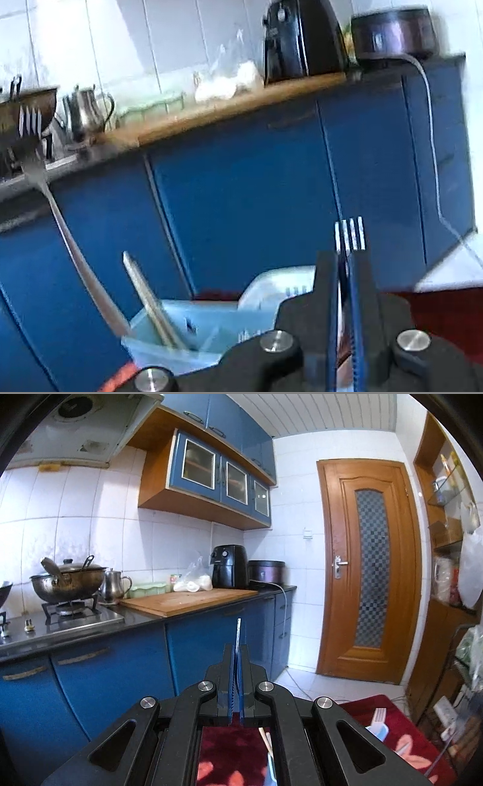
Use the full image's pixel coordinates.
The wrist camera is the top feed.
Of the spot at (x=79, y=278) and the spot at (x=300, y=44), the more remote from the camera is the spot at (x=300, y=44).
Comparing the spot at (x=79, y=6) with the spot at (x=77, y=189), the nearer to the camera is the spot at (x=77, y=189).
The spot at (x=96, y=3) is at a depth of 114.9 cm.
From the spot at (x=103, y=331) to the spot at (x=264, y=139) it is 56.6 cm.
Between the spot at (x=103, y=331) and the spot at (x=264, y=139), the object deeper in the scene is the spot at (x=264, y=139).
